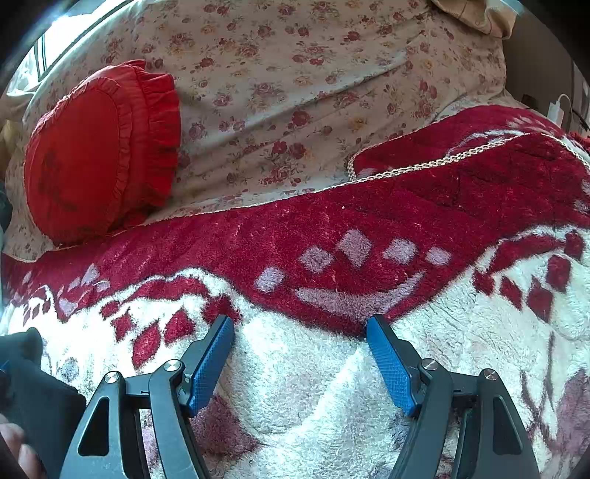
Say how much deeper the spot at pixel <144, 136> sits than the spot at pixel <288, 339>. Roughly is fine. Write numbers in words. eleven centimetres
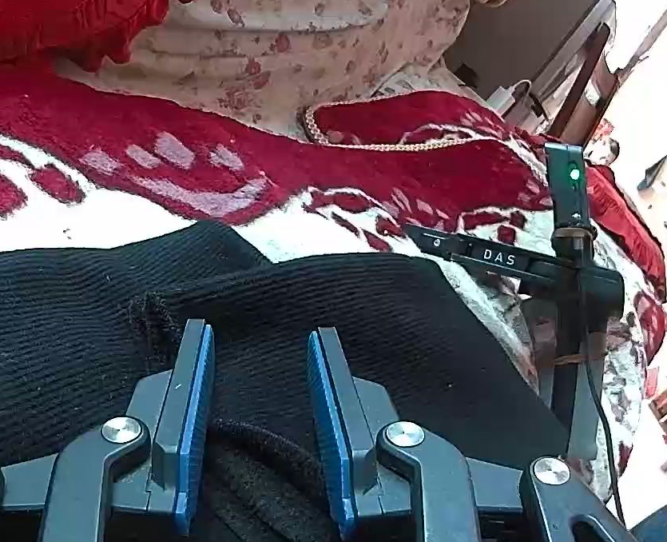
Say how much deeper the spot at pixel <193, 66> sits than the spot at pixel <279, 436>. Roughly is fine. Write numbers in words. thirty-one centimetres
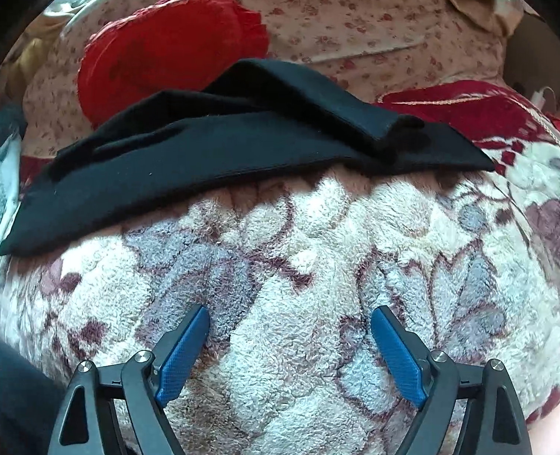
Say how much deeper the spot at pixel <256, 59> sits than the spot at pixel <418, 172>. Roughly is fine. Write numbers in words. four centimetres
